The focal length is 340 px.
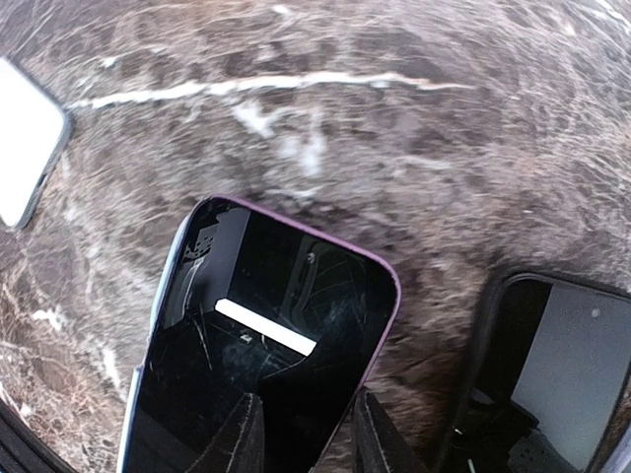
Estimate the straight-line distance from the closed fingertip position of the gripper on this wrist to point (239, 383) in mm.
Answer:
28

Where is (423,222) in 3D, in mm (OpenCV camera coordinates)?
(40, -5, 111)

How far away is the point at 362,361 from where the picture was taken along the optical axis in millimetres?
103

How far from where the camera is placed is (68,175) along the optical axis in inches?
5.44

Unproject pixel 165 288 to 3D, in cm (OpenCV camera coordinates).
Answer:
(-5.3, 1.9, 11.9)

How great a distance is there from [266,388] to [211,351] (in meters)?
0.02

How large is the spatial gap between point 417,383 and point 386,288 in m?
0.04

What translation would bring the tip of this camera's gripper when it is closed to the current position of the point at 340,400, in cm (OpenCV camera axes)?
(1.1, 0.2, 0.9)

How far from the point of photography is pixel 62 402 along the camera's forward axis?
13.0 centimetres

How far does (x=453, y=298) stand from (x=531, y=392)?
0.05 meters

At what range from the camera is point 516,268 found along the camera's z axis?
0.10 metres

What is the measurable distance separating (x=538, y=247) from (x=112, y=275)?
17.0cm

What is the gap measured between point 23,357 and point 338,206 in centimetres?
19.0

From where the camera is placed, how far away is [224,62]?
0.422ft

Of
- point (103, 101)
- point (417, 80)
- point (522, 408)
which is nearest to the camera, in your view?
point (522, 408)

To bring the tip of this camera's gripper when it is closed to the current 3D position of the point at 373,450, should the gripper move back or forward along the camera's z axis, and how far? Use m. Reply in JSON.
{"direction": "back", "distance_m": 0.022}

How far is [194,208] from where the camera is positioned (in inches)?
4.84

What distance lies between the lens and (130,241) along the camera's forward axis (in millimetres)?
128

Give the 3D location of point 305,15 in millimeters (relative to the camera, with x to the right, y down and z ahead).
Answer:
(-1, -96, 125)

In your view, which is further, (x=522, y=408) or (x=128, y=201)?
(x=128, y=201)

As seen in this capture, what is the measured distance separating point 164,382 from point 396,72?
0.15 m

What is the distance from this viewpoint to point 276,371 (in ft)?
0.35

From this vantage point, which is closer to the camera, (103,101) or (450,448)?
(450,448)

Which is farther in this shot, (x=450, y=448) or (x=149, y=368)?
(x=149, y=368)

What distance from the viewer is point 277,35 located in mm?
126

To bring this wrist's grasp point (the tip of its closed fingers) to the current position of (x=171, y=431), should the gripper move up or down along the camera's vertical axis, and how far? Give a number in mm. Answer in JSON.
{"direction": "down", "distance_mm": 26}

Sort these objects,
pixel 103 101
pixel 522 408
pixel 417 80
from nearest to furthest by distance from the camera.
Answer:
1. pixel 522 408
2. pixel 417 80
3. pixel 103 101
